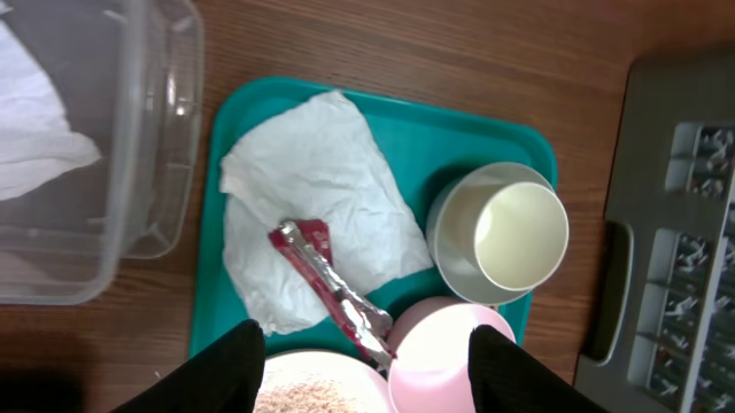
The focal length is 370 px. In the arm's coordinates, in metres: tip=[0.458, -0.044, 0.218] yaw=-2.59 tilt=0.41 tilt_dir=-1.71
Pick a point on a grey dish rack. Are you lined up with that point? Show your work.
Grey dish rack: pixel (657, 360)
Going straight down, the gripper lands at: (296, 213)
Gap right in the image ≈ 0.319 m
Gap up in the image ≈ -0.138 m
Image right, in the arm's axes = (cos(yaw), sin(yaw)) = (cos(-2.59), sin(-2.59)) = (-0.852, -0.524)
Image up, in the arm's axes = (-sin(yaw), cos(yaw)) = (0.524, -0.852)
Move = gap right × image right + gap up × image up = 0.319 × (-0.852, -0.524) + (-0.138) × (0.524, -0.852) = (-0.344, -0.050) m
Target = tip + move = (0.458, -0.044) + (-0.344, -0.050) = (0.114, -0.094) m
Distance to move = √((-0.344)² + (-0.050)²) = 0.348 m
Lined up (within 0.02 m)? 0.348 ≥ 0.02, so no
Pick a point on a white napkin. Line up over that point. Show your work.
White napkin: pixel (304, 166)
Going straight down, the gripper lands at: (296, 213)
Gap right in the image ≈ 0.007 m
Gap up in the image ≈ 0.037 m
Image right, in the arm's axes = (cos(yaw), sin(yaw)) = (cos(-2.59), sin(-2.59)) = (-0.852, -0.524)
Image up, in the arm's axes = (-sin(yaw), cos(yaw)) = (0.524, -0.852)
Move = gap right × image right + gap up × image up = 0.007 × (-0.852, -0.524) + 0.037 × (0.524, -0.852) = (0.013, -0.035) m
Target = tip + move = (0.458, -0.044) + (0.013, -0.035) = (0.471, -0.079) m
Distance to move = √(0.013² + (-0.035)²) = 0.037 m
Already lined up (within 0.02 m)? 0.037 ≥ 0.02, so no
